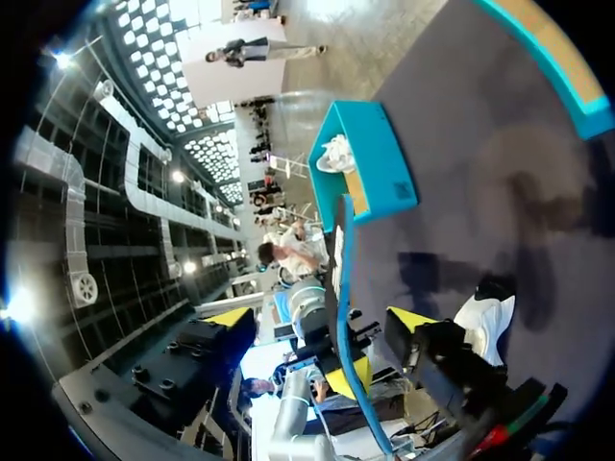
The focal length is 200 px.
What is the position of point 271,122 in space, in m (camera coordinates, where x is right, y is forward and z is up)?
(-1.776, 6.271, 4.072)

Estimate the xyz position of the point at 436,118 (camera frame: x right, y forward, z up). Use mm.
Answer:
(233, 308, 237)

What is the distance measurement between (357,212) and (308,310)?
20.21 inches

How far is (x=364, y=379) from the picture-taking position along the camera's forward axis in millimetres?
159

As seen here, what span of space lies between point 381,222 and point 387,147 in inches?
10.12

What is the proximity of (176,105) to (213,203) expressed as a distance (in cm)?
409.1

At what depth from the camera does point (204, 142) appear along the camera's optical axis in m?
6.04

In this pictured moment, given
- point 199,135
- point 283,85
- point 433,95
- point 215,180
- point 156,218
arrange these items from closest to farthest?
point 433,95, point 283,85, point 156,218, point 199,135, point 215,180

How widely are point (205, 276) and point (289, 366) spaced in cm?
803.2

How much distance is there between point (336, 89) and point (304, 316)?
2676 millimetres

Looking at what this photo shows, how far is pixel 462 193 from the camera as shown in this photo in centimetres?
31.0

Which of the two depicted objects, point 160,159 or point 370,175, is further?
point 160,159

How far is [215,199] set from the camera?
7.18 metres

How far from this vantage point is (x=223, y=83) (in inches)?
147.20

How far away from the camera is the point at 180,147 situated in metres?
5.80

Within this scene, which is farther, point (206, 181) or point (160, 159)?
point (206, 181)

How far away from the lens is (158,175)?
4.84 metres

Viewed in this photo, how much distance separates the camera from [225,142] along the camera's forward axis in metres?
6.37

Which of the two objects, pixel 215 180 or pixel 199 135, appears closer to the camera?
pixel 199 135

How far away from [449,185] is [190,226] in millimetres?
7646

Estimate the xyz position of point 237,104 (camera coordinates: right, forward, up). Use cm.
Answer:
(-287.7, 547.2, 456.5)

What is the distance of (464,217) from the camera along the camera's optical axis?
0.32 metres

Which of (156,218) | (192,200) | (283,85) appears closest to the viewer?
(283,85)
